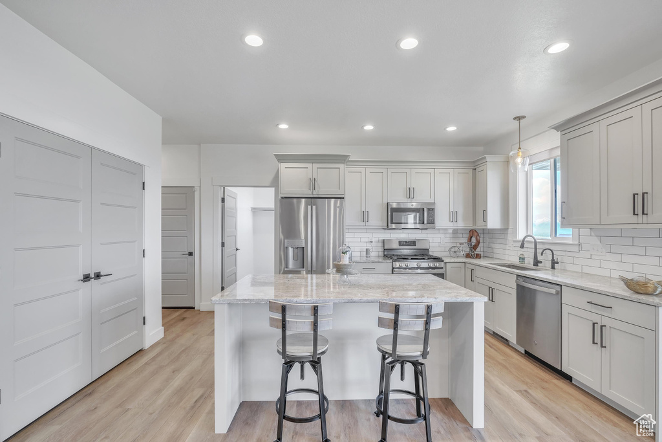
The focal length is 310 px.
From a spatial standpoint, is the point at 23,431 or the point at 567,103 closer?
the point at 23,431

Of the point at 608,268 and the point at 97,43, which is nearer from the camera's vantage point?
the point at 97,43

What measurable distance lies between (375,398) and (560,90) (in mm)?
3306

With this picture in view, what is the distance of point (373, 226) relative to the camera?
16.5 feet

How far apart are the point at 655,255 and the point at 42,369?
4.82 m

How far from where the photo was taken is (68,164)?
8.05ft

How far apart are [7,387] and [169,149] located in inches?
156

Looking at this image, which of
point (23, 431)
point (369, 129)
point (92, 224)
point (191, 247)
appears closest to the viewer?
point (23, 431)

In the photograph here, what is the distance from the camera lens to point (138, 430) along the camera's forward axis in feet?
6.91

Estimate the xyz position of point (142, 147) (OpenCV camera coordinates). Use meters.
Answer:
(-2.08, -0.81, 3.47)

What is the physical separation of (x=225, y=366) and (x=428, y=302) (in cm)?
139

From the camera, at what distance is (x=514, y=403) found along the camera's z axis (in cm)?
246

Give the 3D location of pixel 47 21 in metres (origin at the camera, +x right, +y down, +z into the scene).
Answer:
(-1.88, -1.33, 2.08)

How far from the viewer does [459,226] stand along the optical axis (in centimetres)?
506

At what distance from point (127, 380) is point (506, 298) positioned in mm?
3985

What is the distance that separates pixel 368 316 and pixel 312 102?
2.28 m

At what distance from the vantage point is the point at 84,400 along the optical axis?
8.07 ft

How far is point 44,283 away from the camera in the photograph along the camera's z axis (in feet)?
7.30

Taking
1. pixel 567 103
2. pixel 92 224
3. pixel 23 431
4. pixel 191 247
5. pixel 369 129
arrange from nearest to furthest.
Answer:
pixel 23 431 → pixel 92 224 → pixel 567 103 → pixel 369 129 → pixel 191 247

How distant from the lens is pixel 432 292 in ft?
7.27

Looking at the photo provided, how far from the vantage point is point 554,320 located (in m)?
2.90

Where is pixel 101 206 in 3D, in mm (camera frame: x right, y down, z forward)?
(-2045, -133, 2801)

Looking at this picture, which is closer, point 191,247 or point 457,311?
point 457,311
